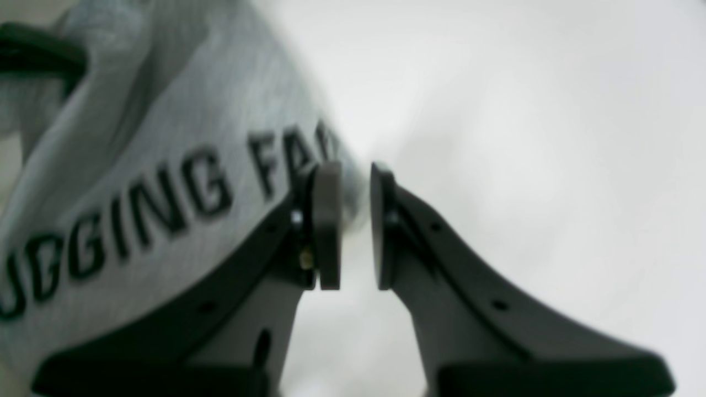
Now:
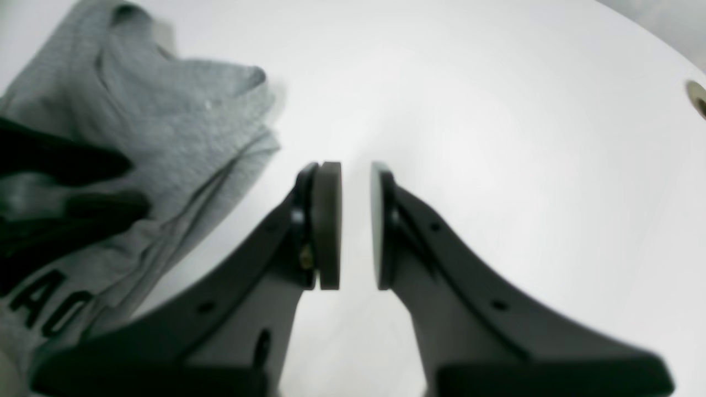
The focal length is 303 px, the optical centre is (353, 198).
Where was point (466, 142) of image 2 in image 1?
[635, 214]
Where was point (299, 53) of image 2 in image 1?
[425, 81]
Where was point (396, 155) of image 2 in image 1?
[538, 223]
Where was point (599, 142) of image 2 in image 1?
out of view
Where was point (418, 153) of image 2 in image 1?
[568, 222]
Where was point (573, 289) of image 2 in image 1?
out of view
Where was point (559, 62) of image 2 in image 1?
out of view
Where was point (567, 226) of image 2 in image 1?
out of view
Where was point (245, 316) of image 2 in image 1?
on the gripper
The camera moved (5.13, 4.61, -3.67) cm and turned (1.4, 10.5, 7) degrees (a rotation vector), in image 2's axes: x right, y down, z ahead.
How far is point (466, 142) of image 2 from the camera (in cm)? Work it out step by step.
Same point in image 1: (635, 214)
Lens distortion: small
Without the rotation = (635, 214) rotated by (-1.4, -10.5, -7) degrees = (546, 192)
Shift in x = 546 - 466 = 80 px
Pixels from centre = 546 - 353 = 193 px
Depth = (focal length * move right - pixels from centre * move ahead) / shift = (303 * 5.13 - 193 * (-3.67)) / 80 = (1554.39 - (-708.31)) / 80 = 2262.7 / 80 = 28.3 cm
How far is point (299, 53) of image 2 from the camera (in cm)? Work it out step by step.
Same point in image 1: (425, 81)
Lens distortion: small
Without the rotation = (425, 81) rotated by (-1.4, -10.5, -7) degrees = (354, 88)
Shift in x = 354 - 299 = 55 px
Pixels from centre = 354 - 353 = 1 px
Depth = (focal length * move right - pixels from centre * move ahead) / shift = (303 * 5.13 - 1 * (-3.67)) / 55 = (1554.39 - (-3.67)) / 55 = 1558.06 / 55 = 28.3 cm
